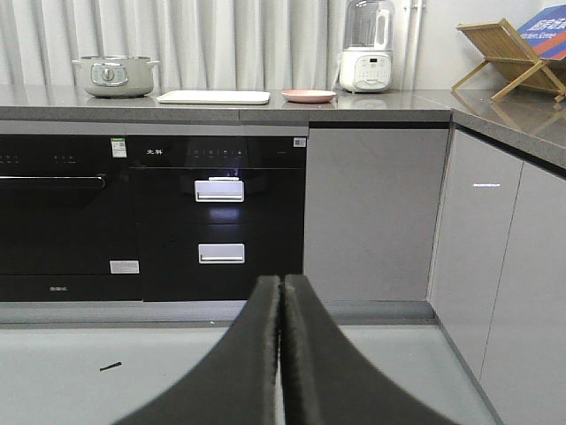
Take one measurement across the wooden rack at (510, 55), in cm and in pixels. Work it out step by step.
Actual size ≈ 21.9 cm
Endpoints: (509, 92), (511, 25)
Size in pixels = √((511 − 509)² + (92 − 25)²) = 67 px
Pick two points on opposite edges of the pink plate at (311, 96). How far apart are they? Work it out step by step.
Actual size ≈ 18.4 cm
Endpoints: (283, 96), (335, 96)
Size in pixels = 335 − 283 = 52 px
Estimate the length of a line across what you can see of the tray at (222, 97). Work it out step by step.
Actual size ≈ 38.5 cm
Endpoints: (157, 97), (269, 97)
Size in pixels = 269 − 157 = 112 px
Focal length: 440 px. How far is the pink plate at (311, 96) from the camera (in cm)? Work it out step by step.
Distance from the camera = focal length × actual size / size in pixels = 440 × 18.4 / 52 = 155.7 cm
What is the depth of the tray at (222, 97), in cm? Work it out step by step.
Distance from the camera = focal length × actual size / size in pixels = 440 × 38.5 / 112 = 151.2 cm
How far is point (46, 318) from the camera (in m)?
1.67
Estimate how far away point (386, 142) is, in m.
1.45
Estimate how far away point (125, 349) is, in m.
1.55
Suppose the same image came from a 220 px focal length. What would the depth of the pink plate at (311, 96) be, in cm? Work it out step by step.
Distance from the camera = focal length × actual size / size in pixels = 220 × 18.4 / 52 = 77.8 cm
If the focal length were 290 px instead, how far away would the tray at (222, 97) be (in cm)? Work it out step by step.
Distance from the camera = focal length × actual size / size in pixels = 290 × 38.5 / 112 = 99.7 cm
